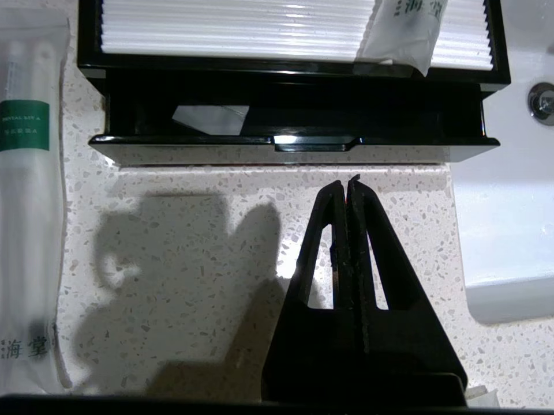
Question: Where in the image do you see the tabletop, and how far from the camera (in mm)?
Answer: 187,242, 232 mm

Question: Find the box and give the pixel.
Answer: 291,124

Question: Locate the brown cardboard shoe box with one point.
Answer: I don't see a brown cardboard shoe box.

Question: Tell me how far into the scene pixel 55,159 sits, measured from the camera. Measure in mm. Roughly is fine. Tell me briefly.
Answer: Close to 222 mm.

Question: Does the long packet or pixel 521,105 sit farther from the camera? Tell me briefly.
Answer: The farther one is pixel 521,105.

